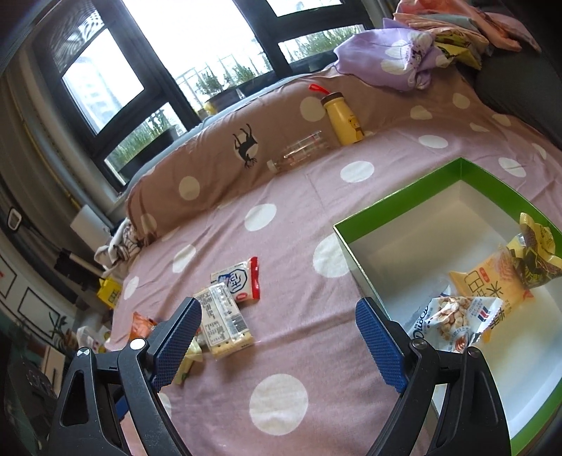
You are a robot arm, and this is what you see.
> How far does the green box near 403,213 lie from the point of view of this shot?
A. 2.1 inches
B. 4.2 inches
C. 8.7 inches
C.
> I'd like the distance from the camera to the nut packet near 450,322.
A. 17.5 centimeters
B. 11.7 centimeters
B.
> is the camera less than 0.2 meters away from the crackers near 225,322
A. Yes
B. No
B.
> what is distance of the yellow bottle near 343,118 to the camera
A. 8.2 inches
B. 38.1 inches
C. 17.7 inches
C.
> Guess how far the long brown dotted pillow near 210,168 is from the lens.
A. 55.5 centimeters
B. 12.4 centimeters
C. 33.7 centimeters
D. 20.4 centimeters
A.
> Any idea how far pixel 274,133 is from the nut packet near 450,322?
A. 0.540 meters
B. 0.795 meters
A.
